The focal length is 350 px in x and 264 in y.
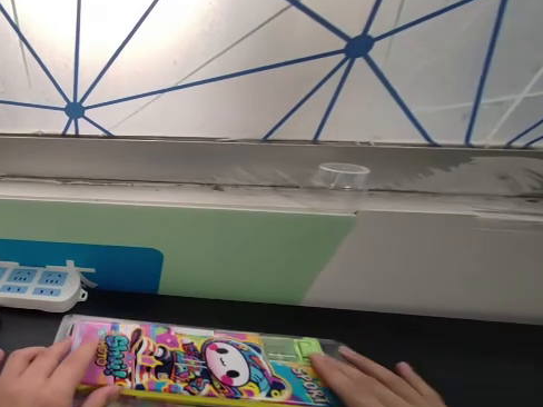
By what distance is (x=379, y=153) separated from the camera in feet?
1.60

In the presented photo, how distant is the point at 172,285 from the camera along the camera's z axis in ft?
1.50

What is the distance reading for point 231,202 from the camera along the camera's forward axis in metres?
0.40

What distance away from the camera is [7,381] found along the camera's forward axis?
18.5 cm

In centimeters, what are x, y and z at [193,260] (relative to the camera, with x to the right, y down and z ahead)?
(-8.3, 9.0, 43.3)

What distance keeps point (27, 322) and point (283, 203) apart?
1.130 ft

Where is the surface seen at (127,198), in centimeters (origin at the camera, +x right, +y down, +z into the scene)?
(-14.4, -1.3, 37.1)

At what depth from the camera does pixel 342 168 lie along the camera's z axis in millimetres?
441

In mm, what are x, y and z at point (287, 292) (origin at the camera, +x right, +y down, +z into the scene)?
(23, 154, 509)

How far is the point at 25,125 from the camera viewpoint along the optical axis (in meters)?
0.35

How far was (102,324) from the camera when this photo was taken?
29.1 cm

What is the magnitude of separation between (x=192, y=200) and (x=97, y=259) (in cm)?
15.8

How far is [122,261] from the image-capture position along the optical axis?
0.42m

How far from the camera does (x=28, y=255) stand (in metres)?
0.38
